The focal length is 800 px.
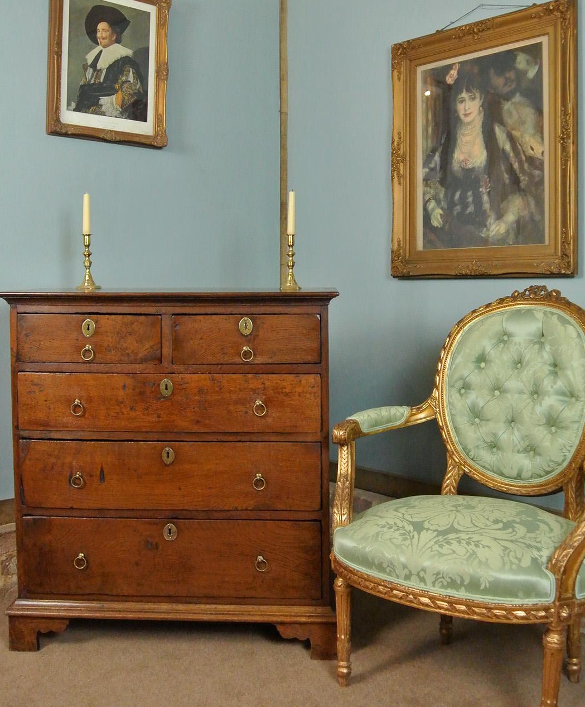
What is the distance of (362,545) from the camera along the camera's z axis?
2.60 metres

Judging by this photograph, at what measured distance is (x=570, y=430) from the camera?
2.81 m

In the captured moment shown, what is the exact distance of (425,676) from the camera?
285 cm

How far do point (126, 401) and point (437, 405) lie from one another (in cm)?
120

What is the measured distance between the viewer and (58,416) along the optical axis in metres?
3.05

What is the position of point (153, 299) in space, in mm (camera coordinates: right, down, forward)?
(-515, -199, 2983)

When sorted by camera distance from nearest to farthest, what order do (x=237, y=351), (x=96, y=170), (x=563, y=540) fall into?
1. (x=563, y=540)
2. (x=237, y=351)
3. (x=96, y=170)

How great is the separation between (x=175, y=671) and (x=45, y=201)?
6.98 feet

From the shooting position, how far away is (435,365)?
3794 mm

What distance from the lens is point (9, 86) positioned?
11.7 feet

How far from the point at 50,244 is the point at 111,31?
1049 mm

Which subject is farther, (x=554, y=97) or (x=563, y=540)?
(x=554, y=97)

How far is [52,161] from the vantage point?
370cm

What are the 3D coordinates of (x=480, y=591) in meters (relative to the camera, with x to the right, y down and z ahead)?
(0.56, 0.70, 2.35)

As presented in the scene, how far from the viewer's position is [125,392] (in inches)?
119

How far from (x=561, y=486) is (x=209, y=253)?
2228mm

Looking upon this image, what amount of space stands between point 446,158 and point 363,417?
141cm

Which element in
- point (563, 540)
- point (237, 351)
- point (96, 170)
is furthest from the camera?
point (96, 170)

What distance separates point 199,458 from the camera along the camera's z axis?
9.98 ft

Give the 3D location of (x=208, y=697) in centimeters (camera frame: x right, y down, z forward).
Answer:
(-28, 116, 270)

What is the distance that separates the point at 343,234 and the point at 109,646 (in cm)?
231

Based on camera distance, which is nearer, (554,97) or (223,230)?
(554,97)

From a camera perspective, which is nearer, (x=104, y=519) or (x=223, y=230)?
(x=104, y=519)
